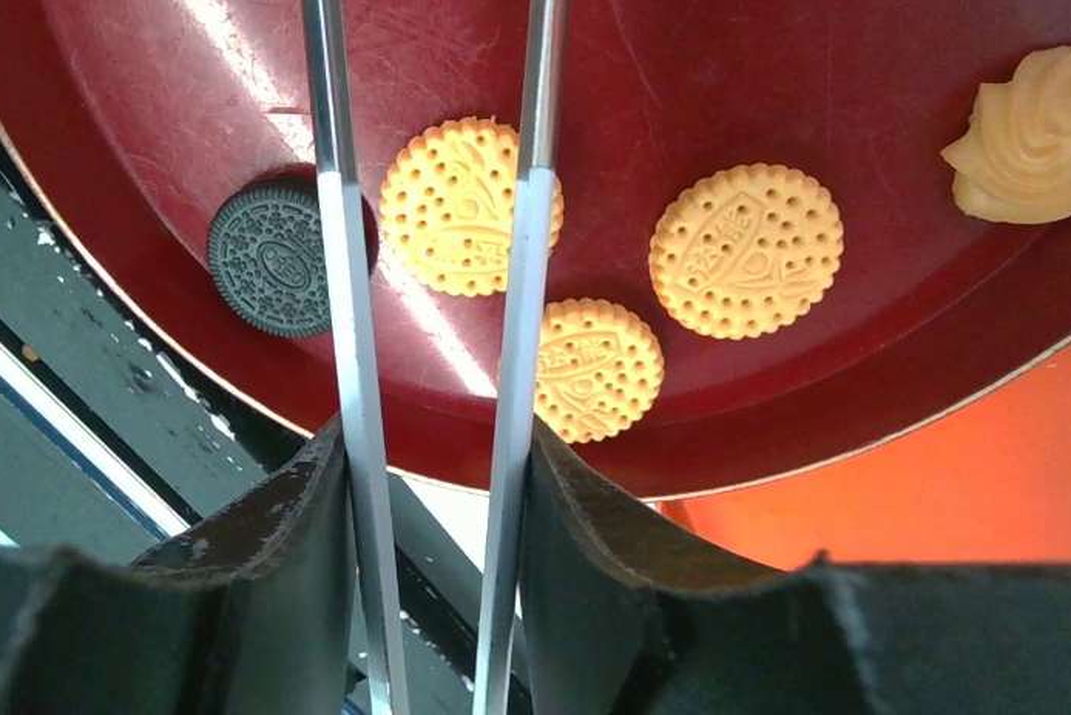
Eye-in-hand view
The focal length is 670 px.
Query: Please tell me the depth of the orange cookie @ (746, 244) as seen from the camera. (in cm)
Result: 17.1 centimeters
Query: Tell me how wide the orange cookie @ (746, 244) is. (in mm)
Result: 48 millimeters
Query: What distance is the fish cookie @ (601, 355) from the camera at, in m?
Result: 0.192 meters
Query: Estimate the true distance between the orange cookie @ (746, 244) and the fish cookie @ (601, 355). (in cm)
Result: 4.8 centimeters
